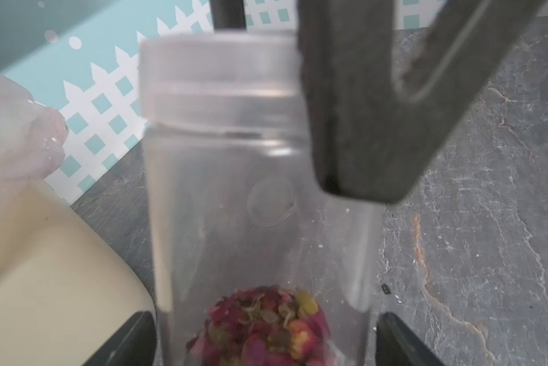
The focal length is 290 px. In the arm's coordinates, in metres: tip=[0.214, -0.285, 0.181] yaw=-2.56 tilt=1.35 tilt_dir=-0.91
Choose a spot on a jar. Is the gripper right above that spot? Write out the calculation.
Jar: at (265, 248)
Spot straight below the gripper: (263, 328)
Error right in the picture ≈ 0.016 m
Error up in the picture ≈ -0.003 m
Picture right, in the arm's axes = (cos(yaw), sin(yaw)) = (cos(-2.56), sin(-2.56)) = (-0.836, -0.549)
Picture up, in the arm's axes = (-sin(yaw), cos(yaw)) = (0.549, -0.836)
Move = error right × picture right + error up × picture up = 0.016 × (-0.836, -0.549) + (-0.003) × (0.549, -0.836) = (-0.015, -0.006) m
Goal = tip + move = (0.214, -0.285) + (-0.015, -0.006) = (0.199, -0.291) m
Length of the move = √((-0.015)² + (-0.006)²) = 0.016 m
Lined up (within 0.02 m)? 0.016 < 0.02, so yes
